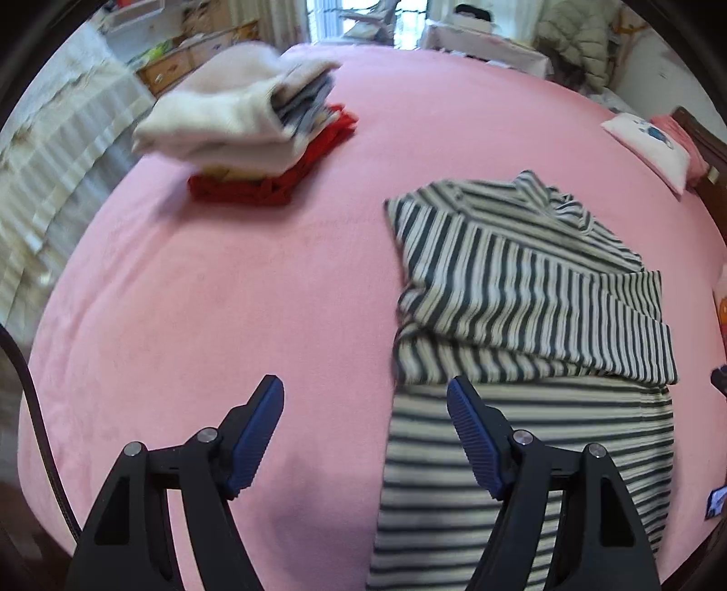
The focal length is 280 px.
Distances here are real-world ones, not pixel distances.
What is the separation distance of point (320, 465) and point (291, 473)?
0.026 m

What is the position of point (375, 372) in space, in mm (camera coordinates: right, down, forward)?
(12, 55, 235)

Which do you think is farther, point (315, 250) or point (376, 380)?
point (315, 250)

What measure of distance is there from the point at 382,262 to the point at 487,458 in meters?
0.230

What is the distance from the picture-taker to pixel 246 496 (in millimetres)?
182

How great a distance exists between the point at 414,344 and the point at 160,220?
38.7cm

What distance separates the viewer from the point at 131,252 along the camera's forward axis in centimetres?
29.5

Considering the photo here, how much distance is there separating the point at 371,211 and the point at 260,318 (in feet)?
0.579

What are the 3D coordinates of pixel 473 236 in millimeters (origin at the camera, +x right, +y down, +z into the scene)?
(127, -80, 291)

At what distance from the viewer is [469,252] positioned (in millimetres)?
283

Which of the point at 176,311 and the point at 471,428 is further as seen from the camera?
the point at 176,311

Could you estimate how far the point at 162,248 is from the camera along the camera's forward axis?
0.298 metres

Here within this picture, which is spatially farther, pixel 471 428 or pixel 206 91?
pixel 206 91

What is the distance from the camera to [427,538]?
6.51 inches

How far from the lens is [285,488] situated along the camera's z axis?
7.40 inches

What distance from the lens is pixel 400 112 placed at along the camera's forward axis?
17.39 inches

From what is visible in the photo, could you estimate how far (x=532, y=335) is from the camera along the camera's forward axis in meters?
0.242

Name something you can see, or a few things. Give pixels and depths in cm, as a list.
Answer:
- bed [182, 318]: 25.3 cm
